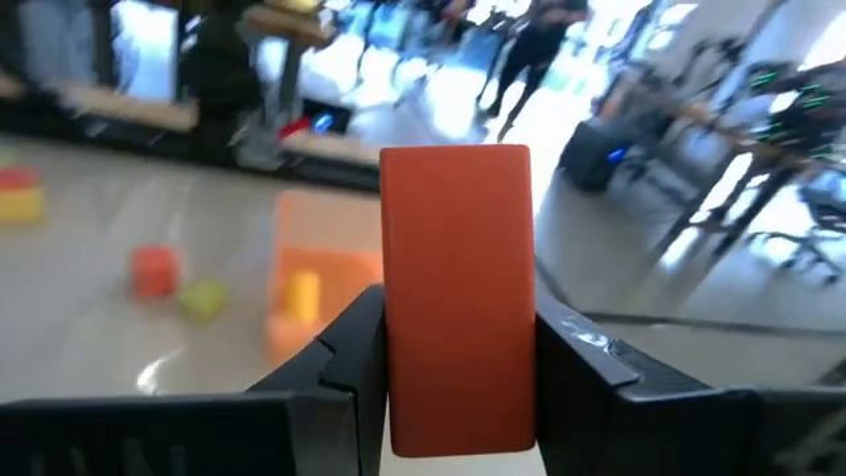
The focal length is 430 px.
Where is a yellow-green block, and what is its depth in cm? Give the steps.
Location: (204, 295)
Edge pixels: (196, 285), (215, 315)
Span in pixels = √((215 - 196)² + (315 - 285)²) = 36 px
Physical span ≈ 3.1 cm
Distance from the camera = focal length · physical span / span in pixels = 430 · 3.1 / 36 = 37.0 cm
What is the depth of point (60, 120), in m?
0.467
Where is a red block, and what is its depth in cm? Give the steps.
Location: (153, 258)
Edge pixels: (154, 246), (154, 298)
Span in pixels = 298 - 246 = 52 px
Physical span ≈ 4.3 cm
Distance from the camera = focal length · physical span / span in pixels = 430 · 4.3 / 52 = 35.6 cm
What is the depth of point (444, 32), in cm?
384.6
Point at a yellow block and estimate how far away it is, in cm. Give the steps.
Location: (300, 295)
Edge pixels: (283, 297), (319, 297)
Span in pixels = 319 - 283 = 36 px
Physical span ≈ 3.1 cm
Distance from the camera = focal length · physical span / span in pixels = 430 · 3.1 / 36 = 37.0 cm
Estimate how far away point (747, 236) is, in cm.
343.8
